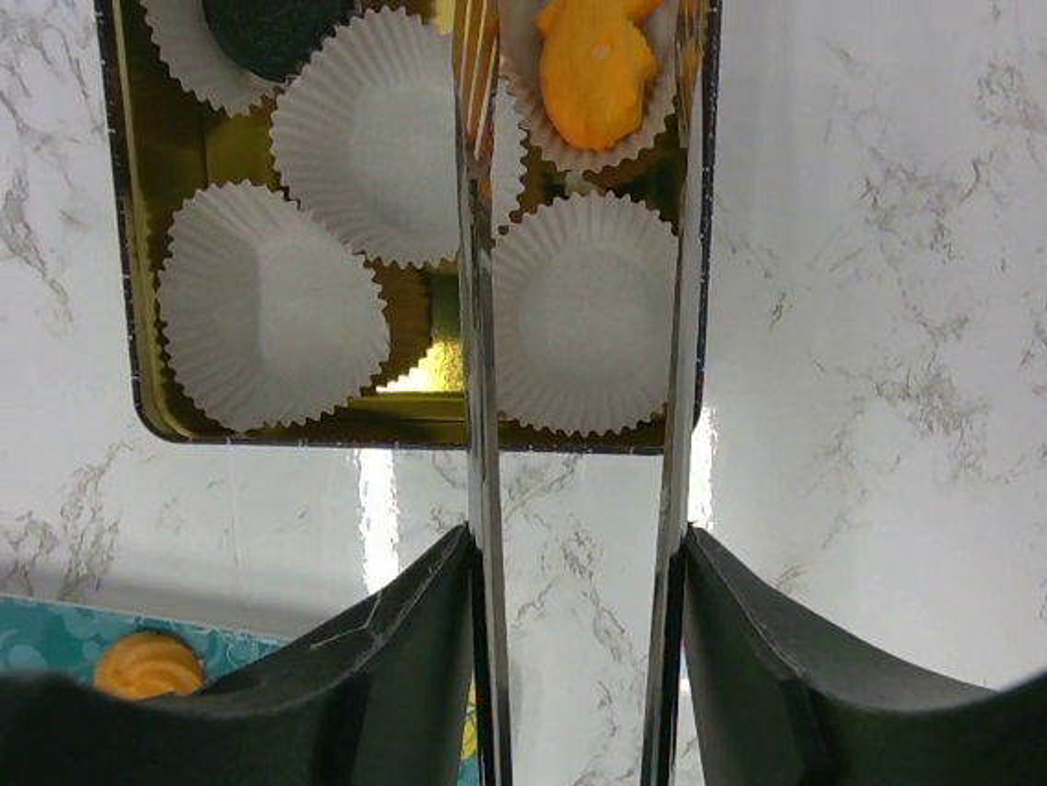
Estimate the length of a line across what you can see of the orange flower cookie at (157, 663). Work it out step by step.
Actual span: about 3.8 cm
Edge pixels: (95, 671), (198, 658)
Span in pixels = sqrt((198 - 95)^2 + (671 - 658)^2) = 104 px
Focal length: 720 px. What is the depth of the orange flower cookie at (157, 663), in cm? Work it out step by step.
Depth = focal length * actual span / span in pixels = 720 * 3.8 / 104 = 26.3 cm
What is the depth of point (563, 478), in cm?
26.9
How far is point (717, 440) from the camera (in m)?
0.264
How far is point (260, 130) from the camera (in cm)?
22.8
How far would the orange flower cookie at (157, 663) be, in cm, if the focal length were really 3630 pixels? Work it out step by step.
Depth = focal length * actual span / span in pixels = 3630 * 3.8 / 104 = 132.6 cm
